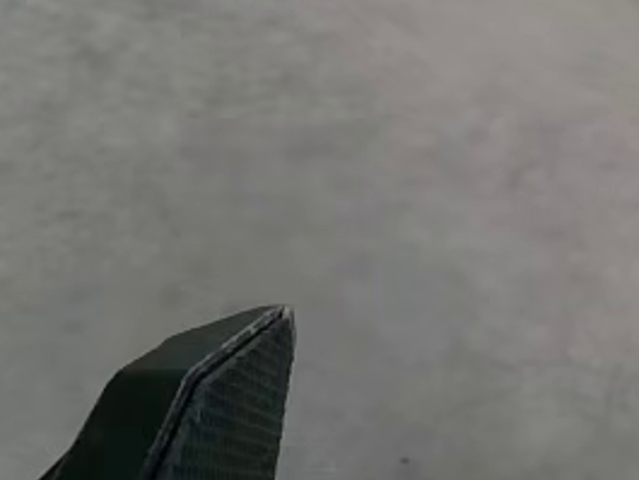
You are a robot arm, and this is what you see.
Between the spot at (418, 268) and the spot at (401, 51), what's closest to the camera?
The spot at (418, 268), by the look of it.

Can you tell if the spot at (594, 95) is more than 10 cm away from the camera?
Yes.

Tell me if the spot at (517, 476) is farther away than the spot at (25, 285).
No.

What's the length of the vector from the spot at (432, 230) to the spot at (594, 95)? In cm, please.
roughly 5 cm

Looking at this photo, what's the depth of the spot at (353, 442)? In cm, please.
It's about 15 cm away.

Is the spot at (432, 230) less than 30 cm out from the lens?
Yes.

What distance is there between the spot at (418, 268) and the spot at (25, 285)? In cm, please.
About 7 cm, straight-line.

